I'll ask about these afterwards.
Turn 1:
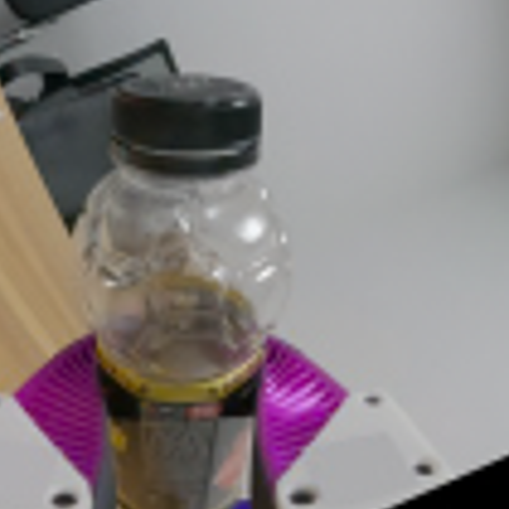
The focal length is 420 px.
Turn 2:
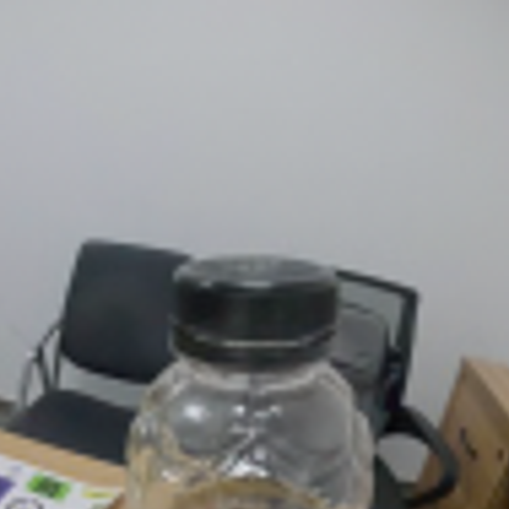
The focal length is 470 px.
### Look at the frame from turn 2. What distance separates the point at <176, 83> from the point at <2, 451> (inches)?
around 51.6 inches

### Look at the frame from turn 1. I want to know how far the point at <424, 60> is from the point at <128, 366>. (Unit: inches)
around 72.9 inches

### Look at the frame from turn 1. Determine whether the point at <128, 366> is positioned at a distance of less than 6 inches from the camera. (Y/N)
Y

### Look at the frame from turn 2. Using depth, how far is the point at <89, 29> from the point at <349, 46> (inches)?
around 35.0 inches

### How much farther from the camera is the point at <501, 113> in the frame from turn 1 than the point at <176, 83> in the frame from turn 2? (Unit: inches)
11.2 inches

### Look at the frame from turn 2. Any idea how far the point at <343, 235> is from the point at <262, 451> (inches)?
around 57.9 inches

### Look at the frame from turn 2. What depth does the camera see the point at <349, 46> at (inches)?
around 56.9 inches

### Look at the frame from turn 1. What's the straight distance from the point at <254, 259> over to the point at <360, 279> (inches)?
around 64.7 inches

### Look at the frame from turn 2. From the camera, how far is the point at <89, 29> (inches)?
around 58.6 inches

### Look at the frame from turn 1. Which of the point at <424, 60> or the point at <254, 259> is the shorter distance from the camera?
the point at <254, 259>

